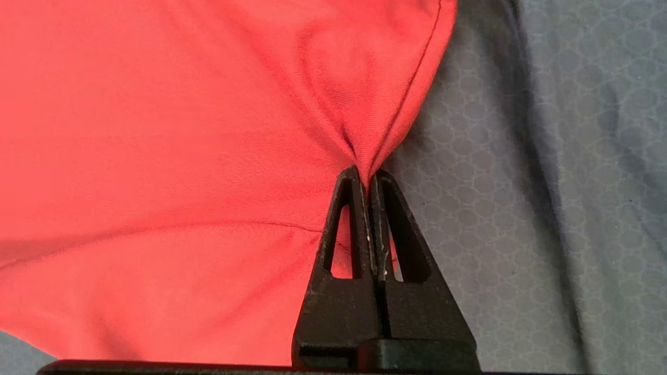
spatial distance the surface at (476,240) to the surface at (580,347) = 5.6 cm
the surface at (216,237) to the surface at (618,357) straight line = 15.5 cm
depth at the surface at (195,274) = 13.7 cm
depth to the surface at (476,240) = 12.4 cm
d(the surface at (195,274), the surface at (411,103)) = 10.7 cm
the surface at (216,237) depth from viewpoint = 13.2 cm
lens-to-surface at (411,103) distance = 10.7 cm
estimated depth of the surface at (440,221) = 12.5 cm
